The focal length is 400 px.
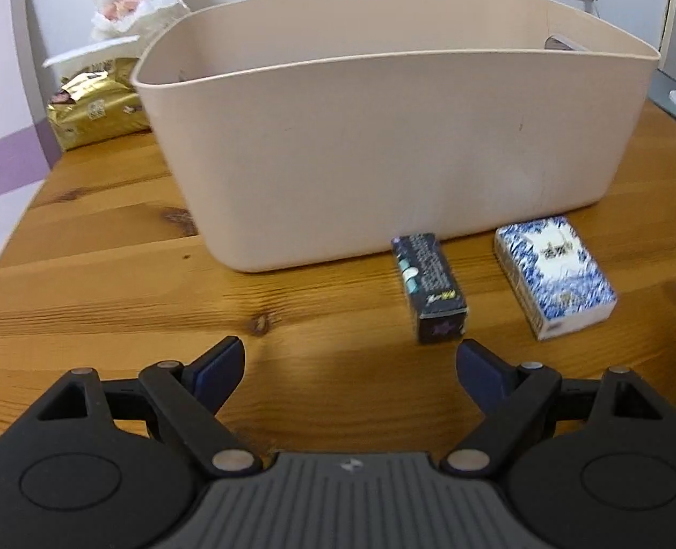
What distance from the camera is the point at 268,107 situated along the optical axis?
5.32 inches

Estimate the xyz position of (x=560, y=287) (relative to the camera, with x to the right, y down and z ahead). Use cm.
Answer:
(10.9, 0.8, 17.5)

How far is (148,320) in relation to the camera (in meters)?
0.209

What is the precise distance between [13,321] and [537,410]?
30.4 centimetres

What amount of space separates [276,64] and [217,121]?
19.8 cm

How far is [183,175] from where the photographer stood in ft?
0.541

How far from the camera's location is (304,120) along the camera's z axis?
5.58 inches

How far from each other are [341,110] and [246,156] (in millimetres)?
42

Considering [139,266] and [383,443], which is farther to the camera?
[139,266]

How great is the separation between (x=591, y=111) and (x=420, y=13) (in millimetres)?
201

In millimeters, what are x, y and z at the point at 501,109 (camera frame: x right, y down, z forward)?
(69, -69, 149)

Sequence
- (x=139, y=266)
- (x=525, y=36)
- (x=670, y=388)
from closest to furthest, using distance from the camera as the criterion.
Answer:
(x=670, y=388) → (x=139, y=266) → (x=525, y=36)

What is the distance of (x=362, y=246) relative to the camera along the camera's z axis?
207mm

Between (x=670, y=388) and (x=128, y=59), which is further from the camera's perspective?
(x=128, y=59)

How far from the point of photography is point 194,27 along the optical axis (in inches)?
9.63

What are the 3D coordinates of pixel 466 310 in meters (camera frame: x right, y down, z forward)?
(0.057, 0.016, 0.171)

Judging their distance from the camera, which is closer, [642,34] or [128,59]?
[128,59]

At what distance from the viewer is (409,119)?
0.148m

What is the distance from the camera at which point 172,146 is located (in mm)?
151

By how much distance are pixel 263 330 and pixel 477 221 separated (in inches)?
5.00

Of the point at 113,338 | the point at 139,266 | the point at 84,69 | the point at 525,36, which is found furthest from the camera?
the point at 84,69

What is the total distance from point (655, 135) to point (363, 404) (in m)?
0.412

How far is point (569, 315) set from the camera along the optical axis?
16.7 centimetres
